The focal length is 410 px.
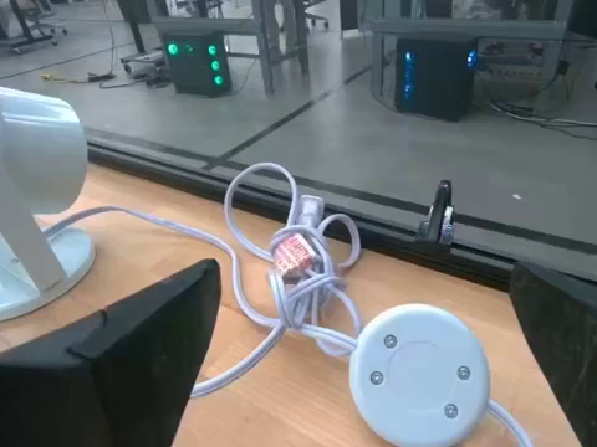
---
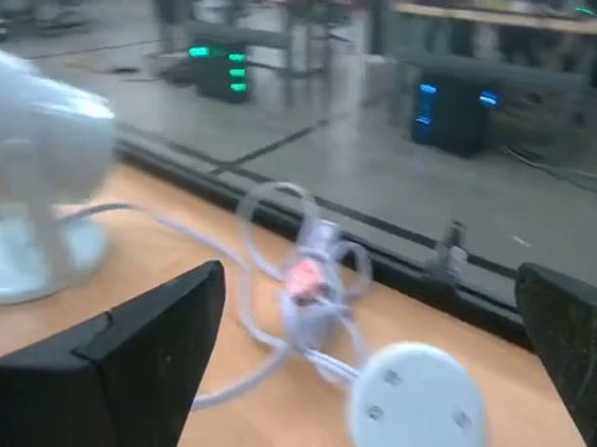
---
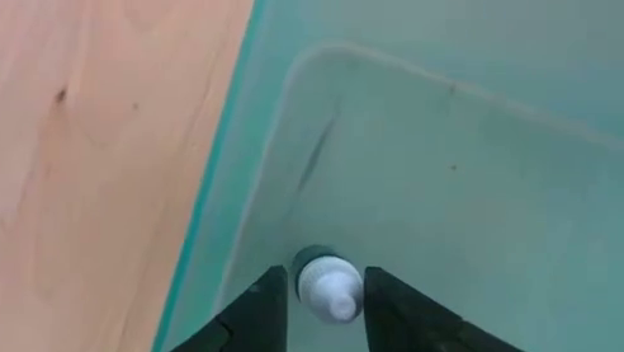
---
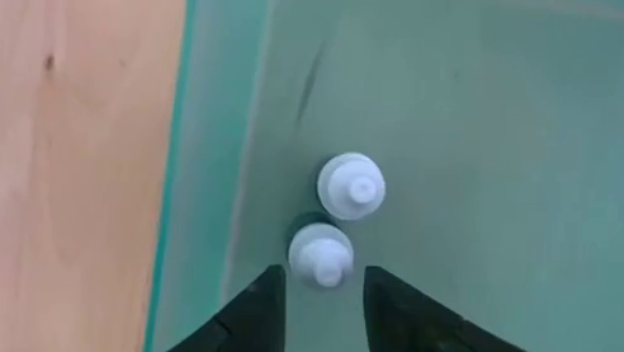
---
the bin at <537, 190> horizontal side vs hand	Right
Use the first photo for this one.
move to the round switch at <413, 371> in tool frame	1.3 inches to the right, 3.3 inches down and 2.7 inches forward
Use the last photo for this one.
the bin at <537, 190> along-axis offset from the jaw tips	1.6 inches
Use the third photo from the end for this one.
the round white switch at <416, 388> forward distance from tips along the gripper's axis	2.7 inches
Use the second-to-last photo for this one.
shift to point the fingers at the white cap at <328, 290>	0.1 inches to the right and 0.1 inches up
